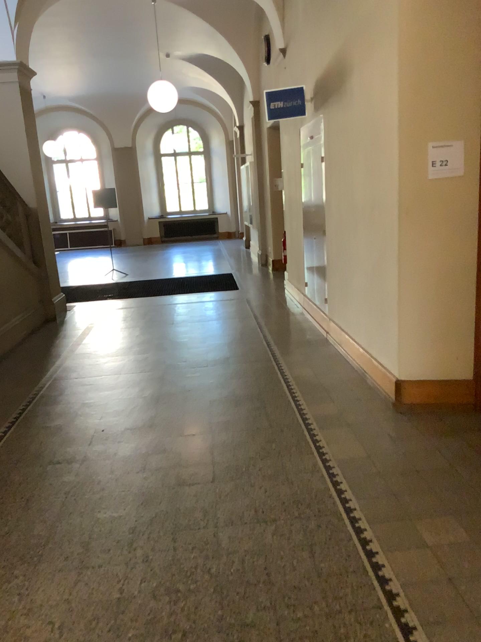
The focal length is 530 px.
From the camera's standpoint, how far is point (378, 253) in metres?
3.79

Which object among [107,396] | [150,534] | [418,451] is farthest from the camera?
[107,396]

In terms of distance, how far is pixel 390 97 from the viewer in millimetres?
3246

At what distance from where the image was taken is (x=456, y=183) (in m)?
3.31

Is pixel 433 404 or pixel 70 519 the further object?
pixel 433 404

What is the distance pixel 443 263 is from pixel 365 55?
156 cm

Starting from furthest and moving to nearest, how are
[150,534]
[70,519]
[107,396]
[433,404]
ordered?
[107,396], [433,404], [70,519], [150,534]

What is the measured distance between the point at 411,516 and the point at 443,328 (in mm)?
1462

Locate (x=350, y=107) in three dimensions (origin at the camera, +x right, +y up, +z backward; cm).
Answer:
(87, 161, -414)

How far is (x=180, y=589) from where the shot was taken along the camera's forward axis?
2.13 m

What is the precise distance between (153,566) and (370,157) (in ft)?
9.72

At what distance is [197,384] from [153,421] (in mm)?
751

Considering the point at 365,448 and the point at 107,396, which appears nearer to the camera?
the point at 365,448

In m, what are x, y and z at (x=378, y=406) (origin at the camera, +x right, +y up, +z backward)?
(0.98, -0.65, -3.74)

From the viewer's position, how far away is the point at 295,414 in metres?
3.70

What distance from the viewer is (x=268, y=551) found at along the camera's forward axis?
231 centimetres

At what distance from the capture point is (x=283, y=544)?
7.71 feet

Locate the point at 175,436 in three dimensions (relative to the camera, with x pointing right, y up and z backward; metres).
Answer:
(-0.42, -0.80, -3.47)

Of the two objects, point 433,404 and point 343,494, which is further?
point 433,404

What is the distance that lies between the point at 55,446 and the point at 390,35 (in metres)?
3.32

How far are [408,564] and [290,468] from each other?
91cm

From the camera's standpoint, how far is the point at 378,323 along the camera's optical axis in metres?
3.95

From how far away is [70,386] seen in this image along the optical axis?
4.53 m
